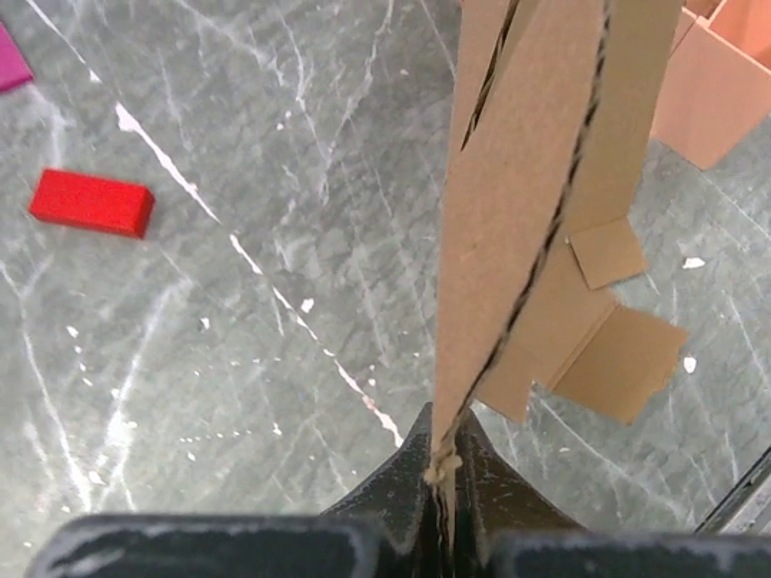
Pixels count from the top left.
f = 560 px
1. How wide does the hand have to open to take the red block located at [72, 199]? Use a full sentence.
A grasp on the red block located at [72, 199] requires a jaw opening of about 30 millimetres.
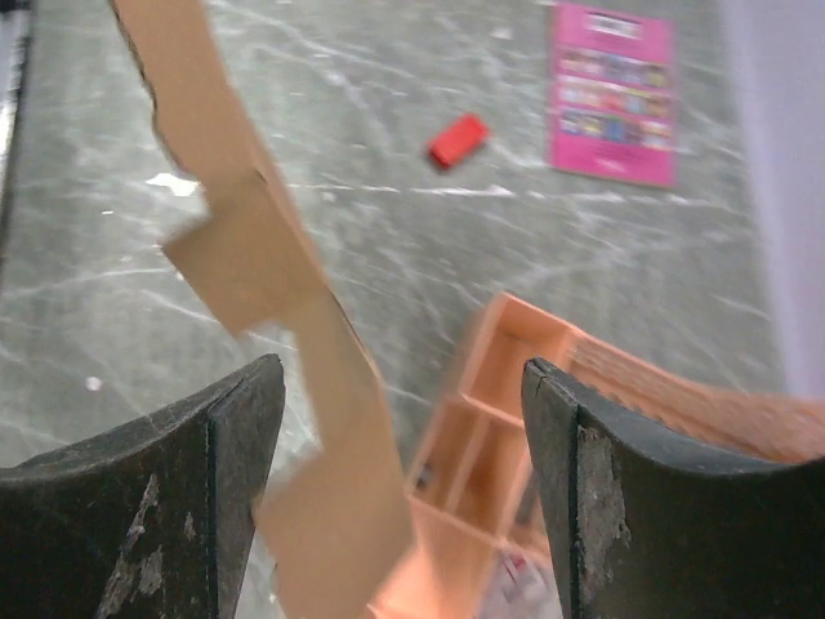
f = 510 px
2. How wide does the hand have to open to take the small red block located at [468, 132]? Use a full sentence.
A grasp on the small red block located at [468, 132] requires a jaw opening of about 31 millimetres.
